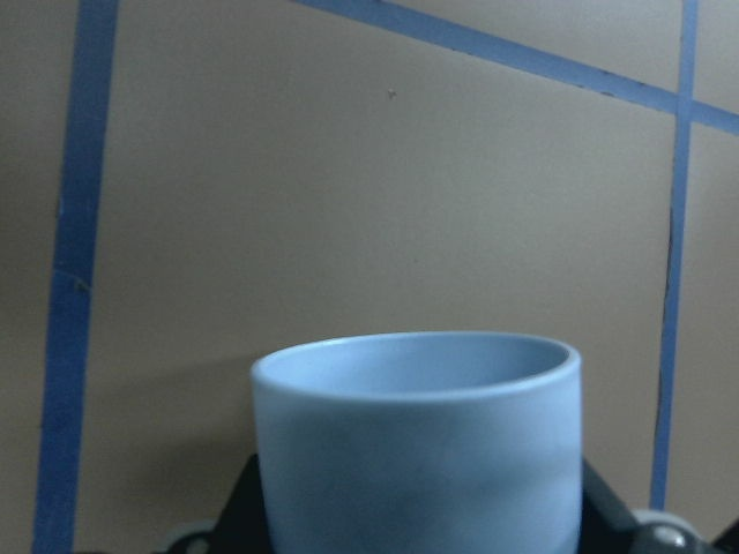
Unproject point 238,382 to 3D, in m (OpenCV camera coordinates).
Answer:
(-0.040, 0.031, 0.162)

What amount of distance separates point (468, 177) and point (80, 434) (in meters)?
0.148

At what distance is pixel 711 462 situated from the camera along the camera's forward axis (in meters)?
0.260

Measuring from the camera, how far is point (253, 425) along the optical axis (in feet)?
0.540

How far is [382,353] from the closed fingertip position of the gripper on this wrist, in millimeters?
37

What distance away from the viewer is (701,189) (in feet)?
0.822

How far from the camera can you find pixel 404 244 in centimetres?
18.5

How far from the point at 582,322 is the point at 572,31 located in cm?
11.8

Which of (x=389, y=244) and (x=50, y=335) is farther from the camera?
(x=389, y=244)

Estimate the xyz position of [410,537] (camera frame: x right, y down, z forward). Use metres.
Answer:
(0.007, 0.049, 0.102)

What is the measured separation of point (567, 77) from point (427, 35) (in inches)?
2.56

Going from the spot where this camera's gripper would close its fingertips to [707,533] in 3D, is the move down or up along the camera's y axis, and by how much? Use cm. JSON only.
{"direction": "down", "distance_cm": 6.7}

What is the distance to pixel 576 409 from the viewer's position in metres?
0.139

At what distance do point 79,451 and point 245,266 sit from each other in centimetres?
6.8

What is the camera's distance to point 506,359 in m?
0.177

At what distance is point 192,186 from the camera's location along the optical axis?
0.510ft

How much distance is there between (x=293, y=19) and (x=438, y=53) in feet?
0.172

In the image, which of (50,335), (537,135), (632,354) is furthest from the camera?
(632,354)

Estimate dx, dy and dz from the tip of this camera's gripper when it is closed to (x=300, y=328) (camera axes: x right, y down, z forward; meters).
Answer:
(-0.034, -0.042, 0.010)

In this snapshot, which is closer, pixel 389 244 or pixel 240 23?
pixel 240 23

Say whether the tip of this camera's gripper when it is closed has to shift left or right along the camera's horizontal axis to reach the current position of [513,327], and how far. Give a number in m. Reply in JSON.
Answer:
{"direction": "right", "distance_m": 0.042}

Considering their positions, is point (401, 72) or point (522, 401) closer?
point (522, 401)

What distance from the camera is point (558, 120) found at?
0.213 m

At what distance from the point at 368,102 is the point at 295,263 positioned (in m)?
0.060

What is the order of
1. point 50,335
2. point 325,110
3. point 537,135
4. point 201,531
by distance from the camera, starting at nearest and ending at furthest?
point 201,531 < point 50,335 < point 325,110 < point 537,135

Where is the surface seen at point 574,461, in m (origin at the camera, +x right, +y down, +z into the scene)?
(0.048, 0.043, 0.126)

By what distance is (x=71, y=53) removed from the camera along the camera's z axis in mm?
142
